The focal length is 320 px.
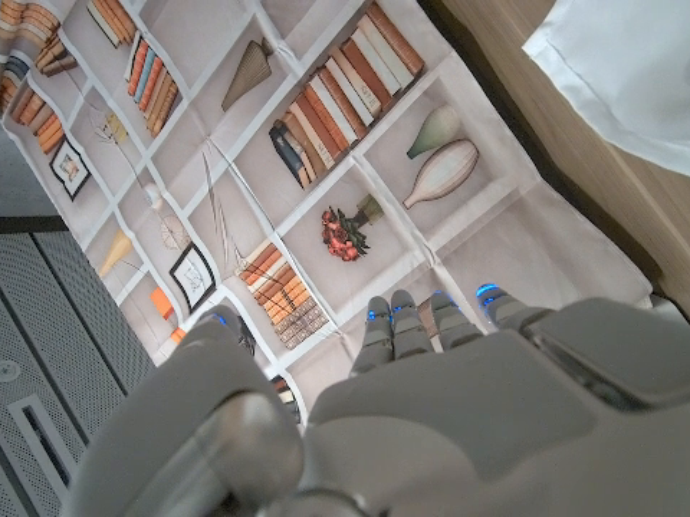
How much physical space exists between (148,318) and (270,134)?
1.560 feet

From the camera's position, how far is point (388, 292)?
1.785ft

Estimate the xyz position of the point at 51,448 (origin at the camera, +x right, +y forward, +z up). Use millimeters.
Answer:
(-955, 965, -569)

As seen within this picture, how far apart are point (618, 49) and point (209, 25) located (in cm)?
64.8

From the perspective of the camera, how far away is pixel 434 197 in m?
0.506

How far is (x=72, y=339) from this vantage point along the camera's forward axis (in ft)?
3.930

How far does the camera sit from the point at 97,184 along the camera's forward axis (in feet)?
2.345

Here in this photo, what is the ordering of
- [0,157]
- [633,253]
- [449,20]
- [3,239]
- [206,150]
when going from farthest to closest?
[3,239] → [0,157] → [206,150] → [449,20] → [633,253]

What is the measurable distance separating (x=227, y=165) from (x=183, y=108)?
150 millimetres

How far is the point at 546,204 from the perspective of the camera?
1.516 ft

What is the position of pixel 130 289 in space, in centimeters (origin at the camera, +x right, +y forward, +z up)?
(-49.9, 71.3, -6.7)

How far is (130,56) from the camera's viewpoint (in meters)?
0.650

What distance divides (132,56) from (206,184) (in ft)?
0.953

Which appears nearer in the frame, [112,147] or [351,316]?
[351,316]

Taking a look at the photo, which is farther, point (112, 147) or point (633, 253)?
point (112, 147)

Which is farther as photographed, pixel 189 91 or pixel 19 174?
pixel 19 174

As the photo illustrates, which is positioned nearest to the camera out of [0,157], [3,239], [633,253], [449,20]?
[633,253]

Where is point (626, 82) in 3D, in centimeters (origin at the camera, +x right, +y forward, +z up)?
(15.9, 19.3, 9.1)

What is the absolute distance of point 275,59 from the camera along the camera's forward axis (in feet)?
1.820

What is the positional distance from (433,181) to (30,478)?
4.471 feet

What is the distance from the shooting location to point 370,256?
54.4 cm

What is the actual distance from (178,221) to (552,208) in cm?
66.2

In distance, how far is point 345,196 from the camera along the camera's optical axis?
54.1 cm
